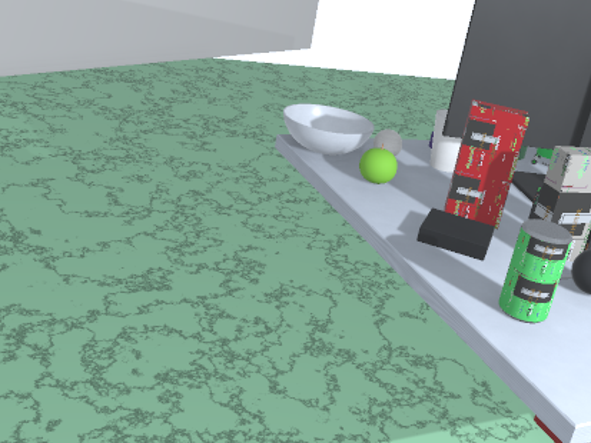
- How far does the camera sit from the spot at pixel x=341, y=299?
- around 9.1 ft
- Okay, the box located at x=574, y=192 versus the spot at pixel x=445, y=162: which one's closer to the camera?
- the box located at x=574, y=192
- By how much does the camera's distance to the spot at pixel x=537, y=163 exceed its distance to the spot at pixel x=462, y=187?
- around 1.3 ft
- Camera-to-spot at pixel x=450, y=165 range?
- around 4.7 ft
- Could you estimate how far the spot at pixel x=478, y=35 is from the camera?
- around 4.2 ft
